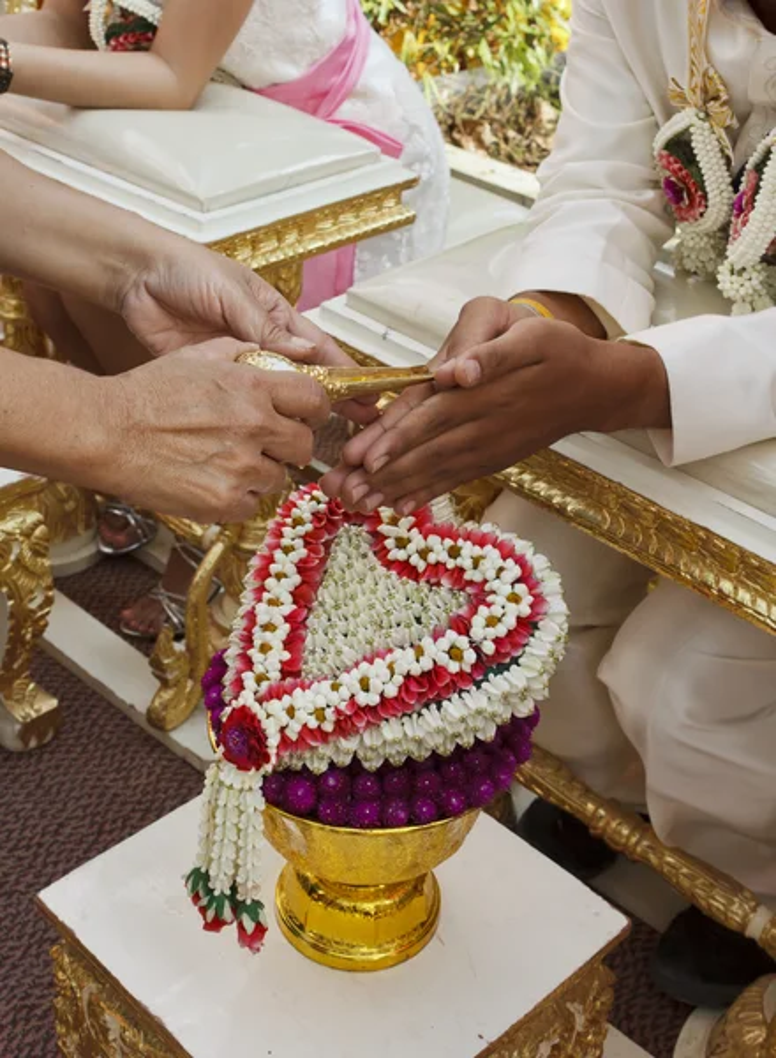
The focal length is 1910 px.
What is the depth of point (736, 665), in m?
1.632
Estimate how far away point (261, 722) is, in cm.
126.5
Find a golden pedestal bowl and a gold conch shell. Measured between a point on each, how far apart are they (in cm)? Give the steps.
Golden pedestal bowl: pixel (360, 887), depth ≈ 136.6 cm
Gold conch shell: pixel (343, 376), depth ≈ 142.6 cm
Offset across the image ≈ 37.2 cm
Depth offset = 142.6 − 136.6 = 6.0 cm
Total distance = √(offset across the image² + depth offset²) = √(37.2² + 6.0²) = 37.7 cm
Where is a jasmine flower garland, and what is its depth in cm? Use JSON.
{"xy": [369, 683], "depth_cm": 126.9}
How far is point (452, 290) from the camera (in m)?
1.710
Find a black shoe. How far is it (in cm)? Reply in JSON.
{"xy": [565, 841], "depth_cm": 190.4}
